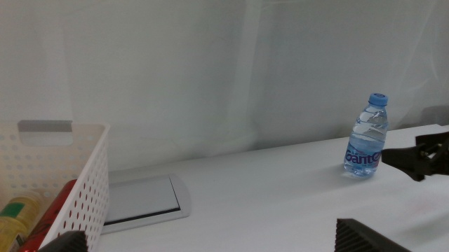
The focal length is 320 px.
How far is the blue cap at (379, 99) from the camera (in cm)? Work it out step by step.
True span ~ 2.9 cm
Opposite edges: (370, 97), (387, 101)
Span in pixels = sqrt((387 - 370)**2 + (101 - 97)**2) = 17 px
Distance from the camera = focal length * true span / span in pixels = 320 * 2.9 / 17 = 54.6 cm
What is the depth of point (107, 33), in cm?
47.7
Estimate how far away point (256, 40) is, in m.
0.57
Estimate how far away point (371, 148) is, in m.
0.58
